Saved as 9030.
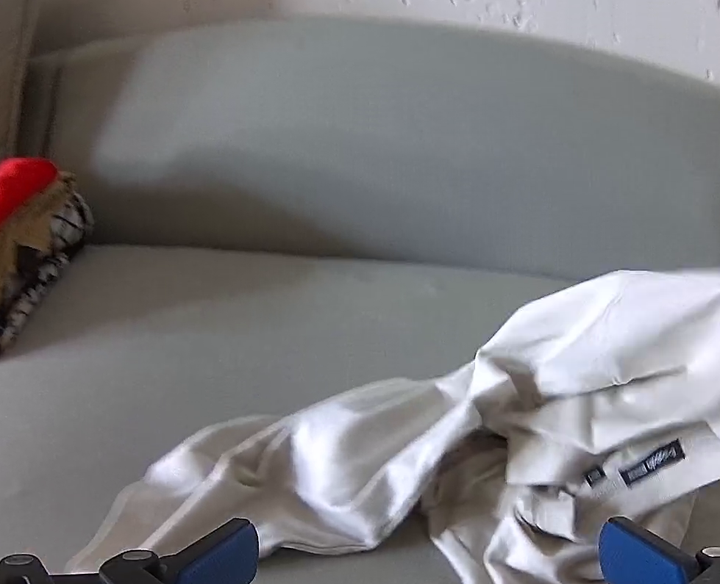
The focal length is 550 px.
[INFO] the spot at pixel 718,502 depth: 27.8 cm
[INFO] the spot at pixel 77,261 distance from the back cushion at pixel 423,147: 39.7 cm
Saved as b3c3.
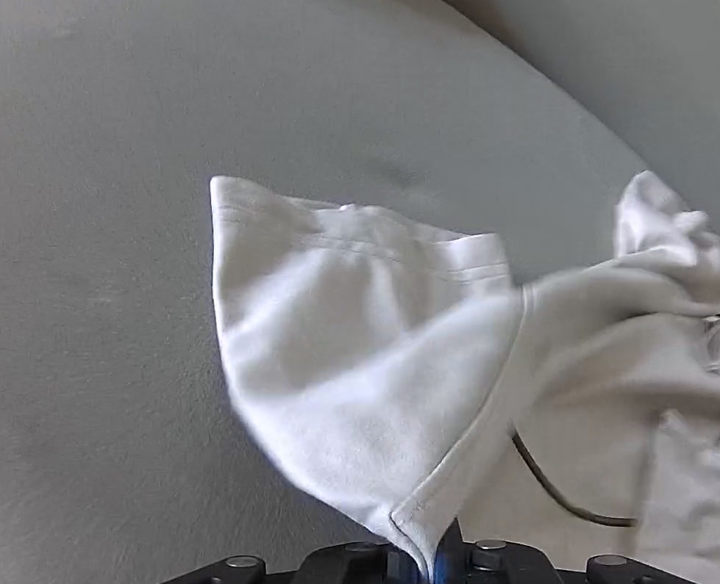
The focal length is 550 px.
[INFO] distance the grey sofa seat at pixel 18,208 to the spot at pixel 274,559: 15.1 cm
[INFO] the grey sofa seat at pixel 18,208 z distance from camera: 17.0 cm
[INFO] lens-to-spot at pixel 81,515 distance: 12.5 cm
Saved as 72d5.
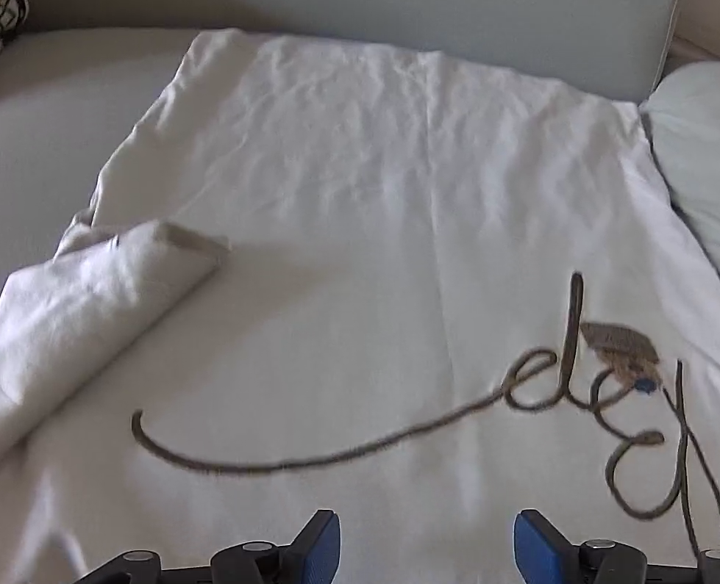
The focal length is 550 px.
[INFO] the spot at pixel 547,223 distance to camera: 34.3 cm
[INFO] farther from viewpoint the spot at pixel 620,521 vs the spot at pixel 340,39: the spot at pixel 340,39
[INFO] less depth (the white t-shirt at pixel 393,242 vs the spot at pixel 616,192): the white t-shirt at pixel 393,242
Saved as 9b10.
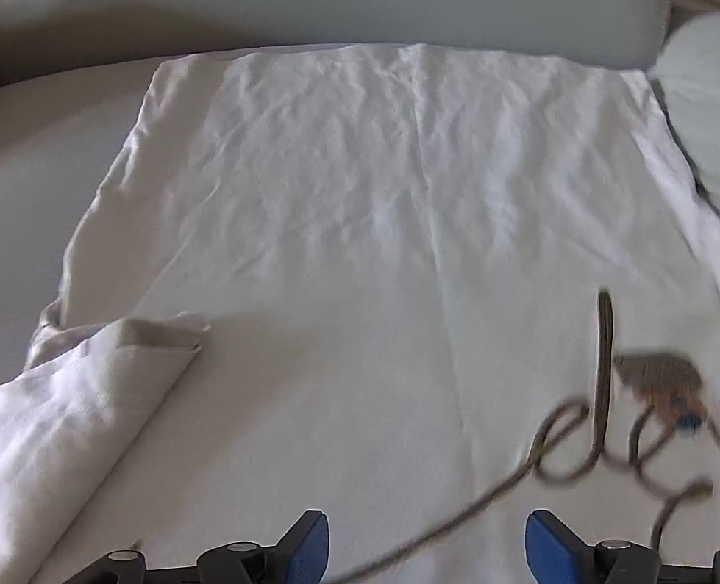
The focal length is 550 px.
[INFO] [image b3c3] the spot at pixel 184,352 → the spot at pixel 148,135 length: 10.8 cm
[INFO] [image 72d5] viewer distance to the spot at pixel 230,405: 20.4 cm
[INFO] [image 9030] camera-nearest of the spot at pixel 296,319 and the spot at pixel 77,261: the spot at pixel 296,319
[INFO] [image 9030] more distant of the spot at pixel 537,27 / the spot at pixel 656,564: the spot at pixel 537,27
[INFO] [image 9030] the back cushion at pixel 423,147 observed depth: 54.2 cm
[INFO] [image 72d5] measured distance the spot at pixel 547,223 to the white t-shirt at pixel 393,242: 11.4 cm
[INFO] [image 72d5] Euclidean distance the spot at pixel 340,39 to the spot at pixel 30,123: 32.3 cm
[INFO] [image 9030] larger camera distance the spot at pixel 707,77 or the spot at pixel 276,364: the spot at pixel 707,77
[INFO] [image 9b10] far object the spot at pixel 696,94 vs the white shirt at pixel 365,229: the spot at pixel 696,94
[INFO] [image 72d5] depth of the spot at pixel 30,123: 35.9 cm
